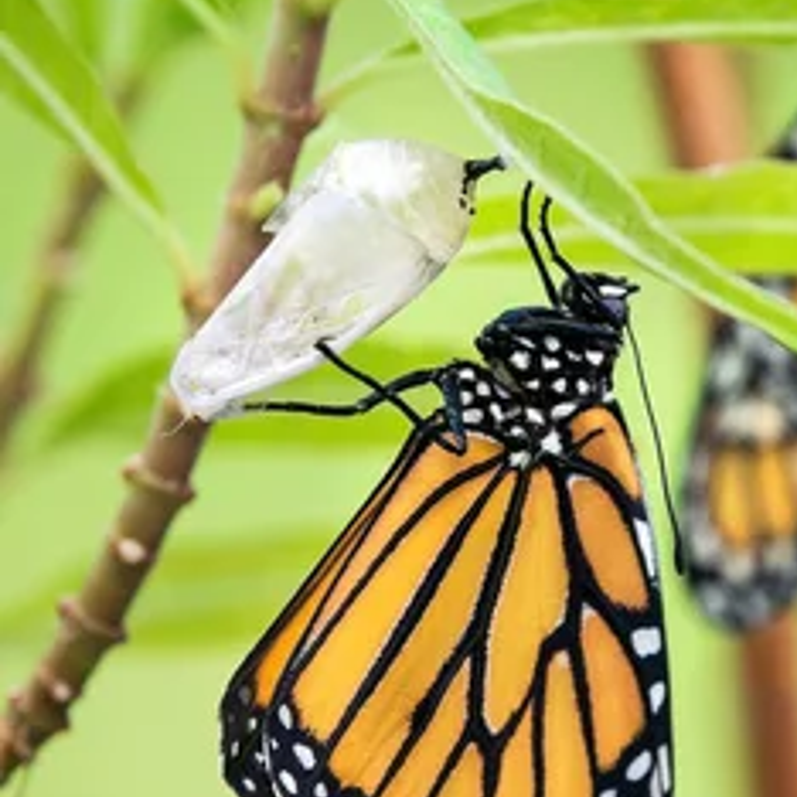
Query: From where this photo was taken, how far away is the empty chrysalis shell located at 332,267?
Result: 8.3 inches
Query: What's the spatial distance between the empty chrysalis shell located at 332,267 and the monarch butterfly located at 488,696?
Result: 2.3 inches
